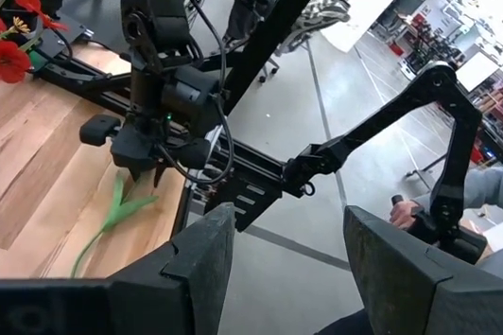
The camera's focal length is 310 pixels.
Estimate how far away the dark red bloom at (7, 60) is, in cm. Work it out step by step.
Real span ≈ 3.3 cm
Edge pixels: (7, 41), (7, 82)
Span in pixels = 82 - 41 = 41 px
Depth = focal length × real span / span in pixels = 310 × 3.3 / 41 = 25.0 cm
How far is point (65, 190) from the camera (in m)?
0.44
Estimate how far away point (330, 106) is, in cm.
369.0
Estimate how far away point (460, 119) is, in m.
0.48
